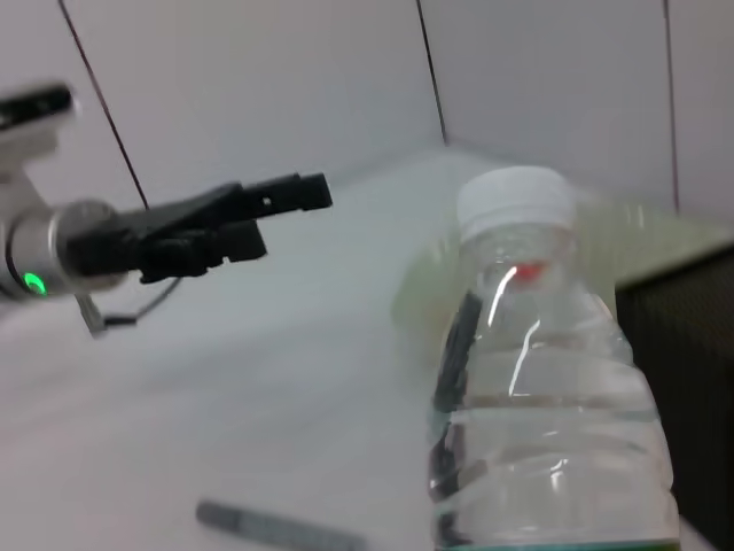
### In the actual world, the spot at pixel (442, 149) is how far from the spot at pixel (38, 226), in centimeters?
63.1 cm

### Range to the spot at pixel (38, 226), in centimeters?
Its depth is about 37.6 cm.

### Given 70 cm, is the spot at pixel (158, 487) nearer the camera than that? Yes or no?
yes

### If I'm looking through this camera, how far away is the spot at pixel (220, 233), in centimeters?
It's about 36.0 cm away.

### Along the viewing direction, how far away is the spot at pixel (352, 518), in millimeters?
The spot at pixel (352, 518) sits about 387 mm away.

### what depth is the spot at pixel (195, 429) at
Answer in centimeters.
It's about 49.8 cm away.

